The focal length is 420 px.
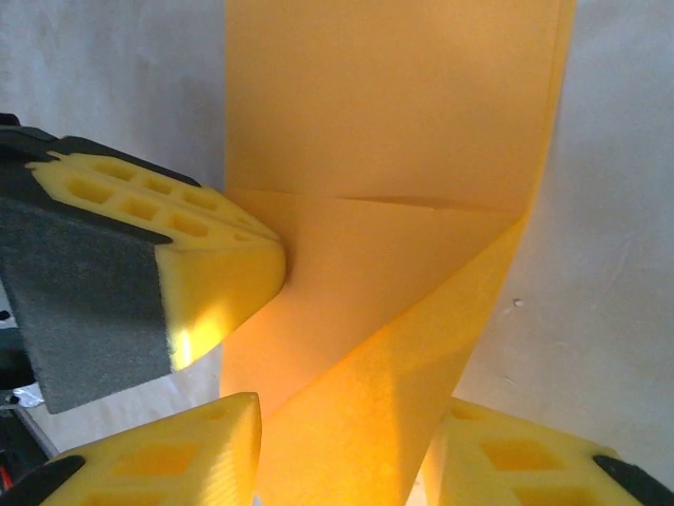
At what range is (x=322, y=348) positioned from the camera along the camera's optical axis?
0.119 metres

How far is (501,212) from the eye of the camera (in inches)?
3.40

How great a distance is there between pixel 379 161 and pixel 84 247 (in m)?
0.069

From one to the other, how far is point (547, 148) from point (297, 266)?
0.236 feet

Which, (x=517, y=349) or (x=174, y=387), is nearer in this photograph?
(x=517, y=349)

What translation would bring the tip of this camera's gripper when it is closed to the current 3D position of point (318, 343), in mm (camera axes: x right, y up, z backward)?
(-6, 11, -27)

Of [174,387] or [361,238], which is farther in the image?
[174,387]

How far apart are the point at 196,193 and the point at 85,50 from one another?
0.426 feet

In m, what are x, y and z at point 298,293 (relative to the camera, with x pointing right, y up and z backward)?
(-0.011, -0.011, -0.124)

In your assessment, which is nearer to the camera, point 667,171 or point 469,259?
point 667,171

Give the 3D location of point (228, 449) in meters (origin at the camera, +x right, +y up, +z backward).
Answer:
(-0.018, -0.032, -0.068)

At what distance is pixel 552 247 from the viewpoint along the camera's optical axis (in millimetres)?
82

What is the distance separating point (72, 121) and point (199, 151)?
0.366 ft

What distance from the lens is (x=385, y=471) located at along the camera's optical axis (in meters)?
0.106

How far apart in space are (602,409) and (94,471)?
0.292 feet

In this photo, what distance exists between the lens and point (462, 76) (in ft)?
0.290

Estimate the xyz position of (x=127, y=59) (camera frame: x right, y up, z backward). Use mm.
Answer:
(-87, 82, -171)

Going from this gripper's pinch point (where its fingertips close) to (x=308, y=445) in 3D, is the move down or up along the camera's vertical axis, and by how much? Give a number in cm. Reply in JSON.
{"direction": "down", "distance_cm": 2.0}

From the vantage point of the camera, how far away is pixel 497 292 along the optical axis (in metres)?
0.089

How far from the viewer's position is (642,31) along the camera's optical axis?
70 millimetres

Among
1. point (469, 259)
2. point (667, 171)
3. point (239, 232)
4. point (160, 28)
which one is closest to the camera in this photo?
point (667, 171)

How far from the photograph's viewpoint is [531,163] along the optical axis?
82 mm

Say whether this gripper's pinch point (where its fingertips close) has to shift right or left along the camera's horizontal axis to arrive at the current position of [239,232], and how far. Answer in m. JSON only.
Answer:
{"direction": "left", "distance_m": 0.027}

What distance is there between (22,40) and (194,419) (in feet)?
0.903

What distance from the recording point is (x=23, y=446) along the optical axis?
31.0cm

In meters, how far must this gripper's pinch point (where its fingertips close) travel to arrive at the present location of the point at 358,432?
0.022

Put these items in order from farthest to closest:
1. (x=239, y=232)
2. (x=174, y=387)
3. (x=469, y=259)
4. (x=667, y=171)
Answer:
(x=174, y=387), (x=239, y=232), (x=469, y=259), (x=667, y=171)
